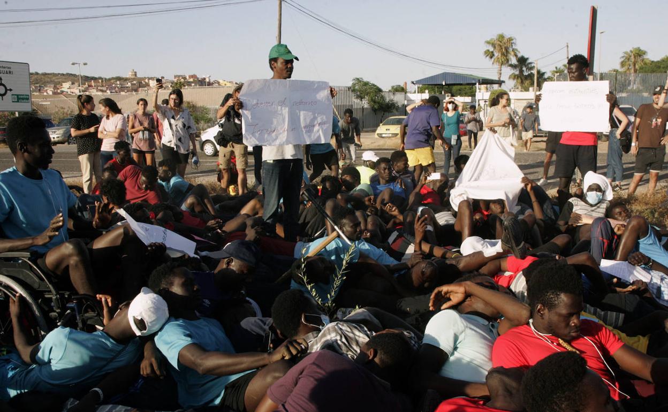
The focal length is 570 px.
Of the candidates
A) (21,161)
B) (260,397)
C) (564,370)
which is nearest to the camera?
(564,370)

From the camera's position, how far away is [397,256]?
20.2 feet

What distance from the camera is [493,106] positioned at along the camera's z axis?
1116 cm

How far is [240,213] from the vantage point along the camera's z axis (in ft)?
23.9

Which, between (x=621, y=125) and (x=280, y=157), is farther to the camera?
(x=621, y=125)

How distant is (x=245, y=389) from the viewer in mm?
3166

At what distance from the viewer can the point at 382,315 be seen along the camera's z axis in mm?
3871

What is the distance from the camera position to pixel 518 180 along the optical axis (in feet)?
23.6

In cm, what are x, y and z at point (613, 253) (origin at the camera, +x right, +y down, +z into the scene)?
(271, 47, 551)

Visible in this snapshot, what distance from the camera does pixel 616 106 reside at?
7957mm

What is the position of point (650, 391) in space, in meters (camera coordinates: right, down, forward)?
(1.87, 1.10, 3.36)

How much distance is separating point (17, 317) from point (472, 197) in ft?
17.0

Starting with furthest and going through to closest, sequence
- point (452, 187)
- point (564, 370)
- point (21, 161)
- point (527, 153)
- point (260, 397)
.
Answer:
1. point (527, 153)
2. point (452, 187)
3. point (21, 161)
4. point (260, 397)
5. point (564, 370)

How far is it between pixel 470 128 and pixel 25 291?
57.1ft

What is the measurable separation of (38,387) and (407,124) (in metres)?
7.94

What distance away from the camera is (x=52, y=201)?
4.38m

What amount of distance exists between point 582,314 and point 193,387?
8.30ft

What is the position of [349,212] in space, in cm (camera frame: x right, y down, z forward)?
(15, 7, 564)

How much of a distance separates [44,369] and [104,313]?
564 millimetres

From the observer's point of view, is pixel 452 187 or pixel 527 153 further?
pixel 527 153

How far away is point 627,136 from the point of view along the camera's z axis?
11.6 metres

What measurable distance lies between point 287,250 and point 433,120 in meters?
4.94

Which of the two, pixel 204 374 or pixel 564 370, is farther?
pixel 204 374
